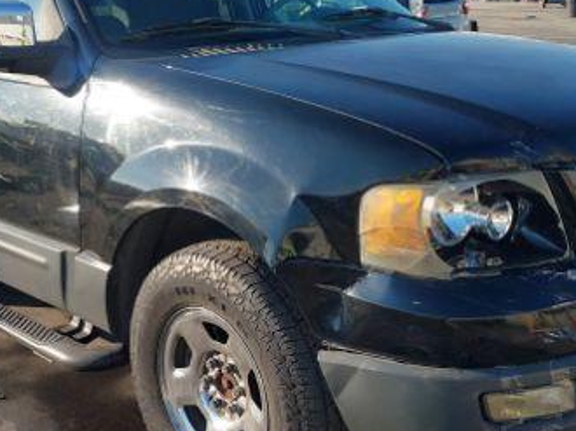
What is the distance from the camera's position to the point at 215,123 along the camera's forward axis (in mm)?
2718

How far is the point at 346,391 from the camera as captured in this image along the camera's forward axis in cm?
244

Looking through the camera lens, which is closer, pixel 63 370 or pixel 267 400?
pixel 267 400

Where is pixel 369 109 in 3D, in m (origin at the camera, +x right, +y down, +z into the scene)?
(0.22, -0.29, 2.55)

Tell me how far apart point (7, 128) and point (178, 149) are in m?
0.98

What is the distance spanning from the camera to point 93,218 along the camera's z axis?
3148 millimetres

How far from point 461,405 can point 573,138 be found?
75 centimetres

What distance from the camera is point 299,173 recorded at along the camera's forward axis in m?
2.49

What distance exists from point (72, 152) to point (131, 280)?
486mm

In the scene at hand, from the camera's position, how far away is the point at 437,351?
230cm

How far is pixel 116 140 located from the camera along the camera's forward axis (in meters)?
3.01

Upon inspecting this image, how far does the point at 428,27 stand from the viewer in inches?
154

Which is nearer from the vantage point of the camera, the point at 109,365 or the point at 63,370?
the point at 109,365

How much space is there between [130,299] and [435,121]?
1335 millimetres

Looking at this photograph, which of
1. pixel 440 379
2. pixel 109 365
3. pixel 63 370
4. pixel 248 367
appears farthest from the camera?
pixel 63 370

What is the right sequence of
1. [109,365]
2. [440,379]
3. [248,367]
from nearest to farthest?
[440,379], [248,367], [109,365]

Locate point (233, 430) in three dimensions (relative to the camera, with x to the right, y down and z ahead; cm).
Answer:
(-17, 67, 293)

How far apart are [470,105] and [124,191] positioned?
113cm

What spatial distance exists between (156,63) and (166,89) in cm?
19

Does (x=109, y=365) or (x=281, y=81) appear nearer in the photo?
(x=281, y=81)

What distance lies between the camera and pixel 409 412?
2.35 meters

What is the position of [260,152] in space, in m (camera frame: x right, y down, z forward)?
(-0.08, -0.18, 2.58)

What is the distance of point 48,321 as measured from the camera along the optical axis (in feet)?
15.6
